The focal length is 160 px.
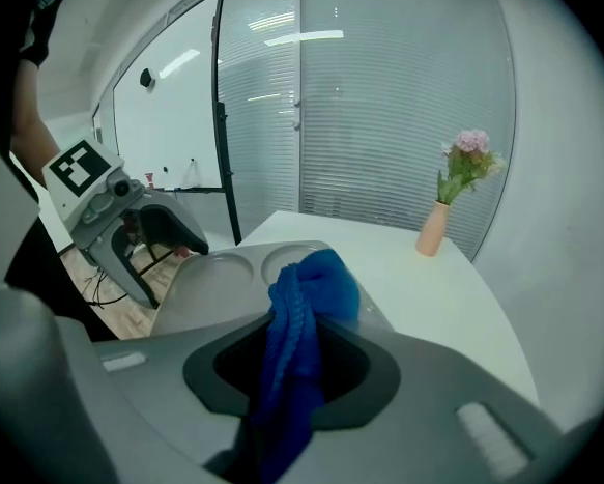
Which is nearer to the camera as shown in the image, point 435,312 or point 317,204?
point 435,312

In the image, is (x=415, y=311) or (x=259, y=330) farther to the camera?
(x=415, y=311)

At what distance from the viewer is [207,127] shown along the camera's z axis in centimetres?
43.5

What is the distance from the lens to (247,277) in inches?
6.14

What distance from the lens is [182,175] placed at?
0.576 meters

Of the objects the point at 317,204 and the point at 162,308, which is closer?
the point at 162,308

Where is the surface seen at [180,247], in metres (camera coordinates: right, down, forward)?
(-0.154, 0.008, 0.169)

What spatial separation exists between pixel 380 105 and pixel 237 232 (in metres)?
0.825

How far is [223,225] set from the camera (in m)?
1.087

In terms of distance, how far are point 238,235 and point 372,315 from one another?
2.119 ft

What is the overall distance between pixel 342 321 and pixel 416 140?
78.9cm

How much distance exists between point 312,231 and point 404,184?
0.539m

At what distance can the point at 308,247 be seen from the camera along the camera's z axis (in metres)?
0.202

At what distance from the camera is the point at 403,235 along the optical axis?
0.409 metres

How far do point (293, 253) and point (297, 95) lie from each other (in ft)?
2.428

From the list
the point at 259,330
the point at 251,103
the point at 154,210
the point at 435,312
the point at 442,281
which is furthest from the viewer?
the point at 251,103

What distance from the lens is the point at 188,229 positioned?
15.6 centimetres

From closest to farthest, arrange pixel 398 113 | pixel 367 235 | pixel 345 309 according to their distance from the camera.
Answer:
pixel 345 309
pixel 367 235
pixel 398 113

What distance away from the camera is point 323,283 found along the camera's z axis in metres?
0.104

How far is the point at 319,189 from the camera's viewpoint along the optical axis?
2.492ft

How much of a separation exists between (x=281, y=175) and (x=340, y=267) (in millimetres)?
769

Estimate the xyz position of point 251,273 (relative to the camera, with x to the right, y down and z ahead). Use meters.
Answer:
(-0.054, 0.033, 0.160)

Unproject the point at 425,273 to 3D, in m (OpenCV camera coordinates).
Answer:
(0.261, 0.067, 0.280)
